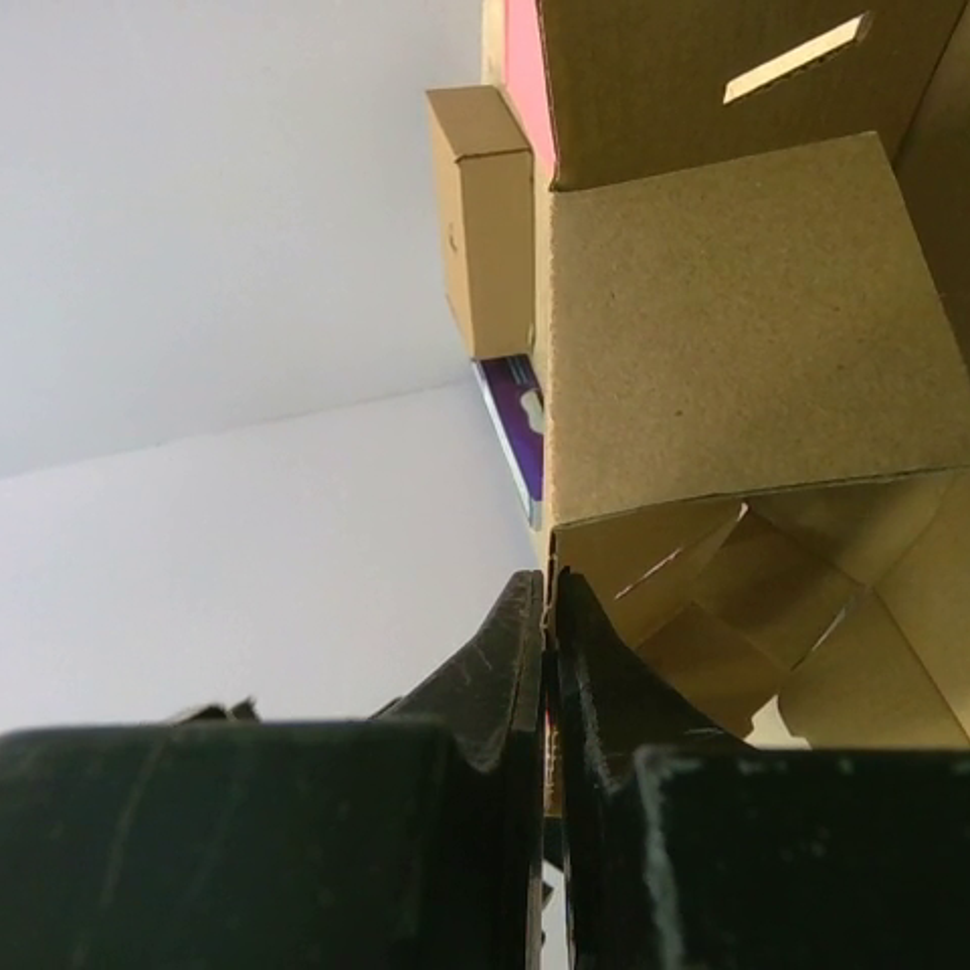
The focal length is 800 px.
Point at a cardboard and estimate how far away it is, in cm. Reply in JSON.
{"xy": [479, 150], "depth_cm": 51.9}
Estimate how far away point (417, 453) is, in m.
0.975
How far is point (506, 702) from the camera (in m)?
0.087
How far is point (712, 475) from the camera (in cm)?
11.9
